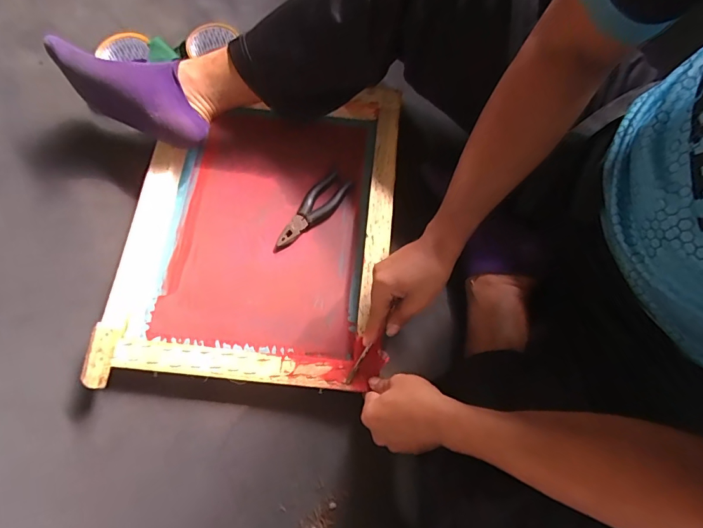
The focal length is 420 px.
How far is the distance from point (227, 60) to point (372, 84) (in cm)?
21.5

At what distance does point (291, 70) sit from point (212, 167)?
0.620ft

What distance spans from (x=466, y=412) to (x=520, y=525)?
0.105m

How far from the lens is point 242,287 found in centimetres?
61.1

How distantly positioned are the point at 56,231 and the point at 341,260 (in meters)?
0.447

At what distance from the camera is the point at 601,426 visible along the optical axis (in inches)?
14.59

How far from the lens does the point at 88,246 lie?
65.2cm

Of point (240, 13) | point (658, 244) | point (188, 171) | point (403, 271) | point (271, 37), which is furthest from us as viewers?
point (240, 13)

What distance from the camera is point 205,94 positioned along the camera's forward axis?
601mm

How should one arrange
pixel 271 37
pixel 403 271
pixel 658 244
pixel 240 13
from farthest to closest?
pixel 240 13
pixel 271 37
pixel 403 271
pixel 658 244

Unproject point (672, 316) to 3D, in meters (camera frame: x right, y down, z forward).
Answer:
(0.297, 0.049, 0.389)

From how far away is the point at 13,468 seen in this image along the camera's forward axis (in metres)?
0.538

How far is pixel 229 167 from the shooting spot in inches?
26.05

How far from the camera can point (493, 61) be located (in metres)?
0.559

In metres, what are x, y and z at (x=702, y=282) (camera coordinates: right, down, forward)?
(0.277, 0.014, 0.331)

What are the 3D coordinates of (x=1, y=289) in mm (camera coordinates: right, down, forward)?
(-532, 38, 640)

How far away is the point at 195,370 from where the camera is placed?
0.542 metres

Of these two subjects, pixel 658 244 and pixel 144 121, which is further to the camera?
pixel 144 121

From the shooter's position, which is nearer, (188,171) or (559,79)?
(559,79)

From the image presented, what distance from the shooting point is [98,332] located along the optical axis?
21.07 inches

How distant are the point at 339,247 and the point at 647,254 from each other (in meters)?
0.385

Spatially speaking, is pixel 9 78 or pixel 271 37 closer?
pixel 271 37

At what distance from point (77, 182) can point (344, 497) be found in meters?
0.599
